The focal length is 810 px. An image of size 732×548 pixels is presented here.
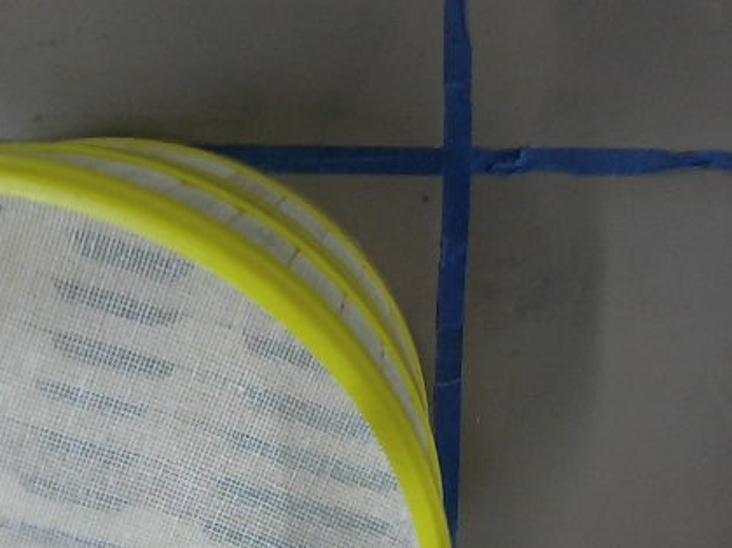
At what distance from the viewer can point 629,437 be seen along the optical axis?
1.027 ft

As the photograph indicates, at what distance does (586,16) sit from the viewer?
0.281 meters

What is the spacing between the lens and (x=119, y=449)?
22.6cm

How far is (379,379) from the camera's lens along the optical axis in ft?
0.622

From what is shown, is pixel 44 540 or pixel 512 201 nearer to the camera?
pixel 44 540

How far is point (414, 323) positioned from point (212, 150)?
3.79 inches

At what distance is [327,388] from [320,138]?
0.109 m

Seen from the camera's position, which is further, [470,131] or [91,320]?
[470,131]

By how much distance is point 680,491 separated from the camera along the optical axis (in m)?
0.317

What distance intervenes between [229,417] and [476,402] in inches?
4.69

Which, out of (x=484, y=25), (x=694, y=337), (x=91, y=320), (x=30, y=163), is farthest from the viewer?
(x=694, y=337)

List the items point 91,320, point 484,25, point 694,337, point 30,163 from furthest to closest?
point 694,337
point 484,25
point 91,320
point 30,163

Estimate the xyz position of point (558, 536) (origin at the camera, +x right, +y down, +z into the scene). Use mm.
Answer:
(78, 106, 322)

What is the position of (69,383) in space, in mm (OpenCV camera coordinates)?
(-78, 29, 222)

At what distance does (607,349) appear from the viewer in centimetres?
30.6

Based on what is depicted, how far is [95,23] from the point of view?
28.5cm

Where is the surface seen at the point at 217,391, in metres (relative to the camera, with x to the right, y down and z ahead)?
(-0.040, 0.032, 0.221)

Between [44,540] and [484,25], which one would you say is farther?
[484,25]

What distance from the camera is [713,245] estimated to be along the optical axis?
0.296 meters

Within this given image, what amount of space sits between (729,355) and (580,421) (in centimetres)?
6.3

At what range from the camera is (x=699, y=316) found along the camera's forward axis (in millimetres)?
302

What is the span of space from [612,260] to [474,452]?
0.301 ft

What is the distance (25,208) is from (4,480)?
0.253 feet
